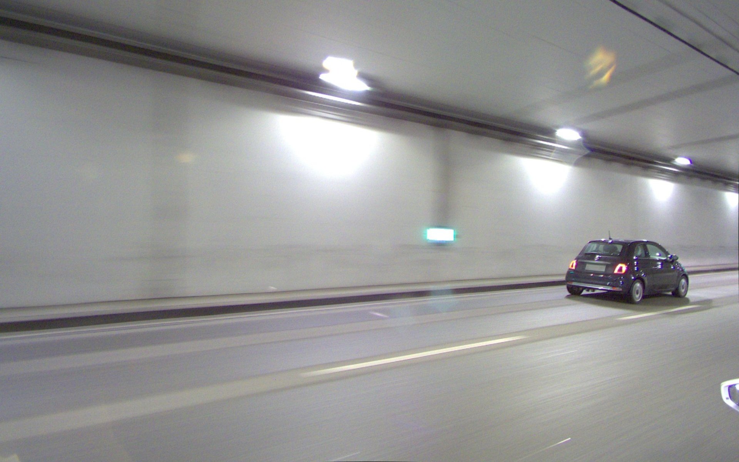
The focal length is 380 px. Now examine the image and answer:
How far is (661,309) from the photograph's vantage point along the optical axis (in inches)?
295

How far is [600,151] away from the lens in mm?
14854

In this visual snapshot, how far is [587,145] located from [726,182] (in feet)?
47.5

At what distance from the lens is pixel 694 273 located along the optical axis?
1475 centimetres

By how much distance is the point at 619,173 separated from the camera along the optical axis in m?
16.2

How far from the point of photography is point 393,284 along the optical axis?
371 inches

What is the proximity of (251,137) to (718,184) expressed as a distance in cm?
2600

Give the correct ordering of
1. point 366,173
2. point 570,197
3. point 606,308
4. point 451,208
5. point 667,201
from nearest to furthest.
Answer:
point 606,308, point 366,173, point 451,208, point 570,197, point 667,201

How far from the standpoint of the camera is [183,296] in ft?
23.5

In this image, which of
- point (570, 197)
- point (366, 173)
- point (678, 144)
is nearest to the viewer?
point (366, 173)

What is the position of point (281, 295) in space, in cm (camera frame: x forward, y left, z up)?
(760, 182, -118)

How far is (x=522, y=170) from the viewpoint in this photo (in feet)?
43.0

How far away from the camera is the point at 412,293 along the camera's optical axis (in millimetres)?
8741

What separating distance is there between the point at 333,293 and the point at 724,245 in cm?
2554

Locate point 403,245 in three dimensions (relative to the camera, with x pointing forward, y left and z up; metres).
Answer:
(10.57, -0.89, -0.32)

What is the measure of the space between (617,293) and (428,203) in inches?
200

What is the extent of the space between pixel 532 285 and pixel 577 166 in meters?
6.66

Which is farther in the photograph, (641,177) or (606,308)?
(641,177)

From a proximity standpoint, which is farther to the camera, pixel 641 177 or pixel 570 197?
pixel 641 177

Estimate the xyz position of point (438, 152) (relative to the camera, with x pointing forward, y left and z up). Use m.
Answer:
(11.16, -1.94, 2.30)

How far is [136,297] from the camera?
695 centimetres

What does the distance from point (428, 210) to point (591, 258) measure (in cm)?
430

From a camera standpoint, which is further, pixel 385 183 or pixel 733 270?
pixel 733 270
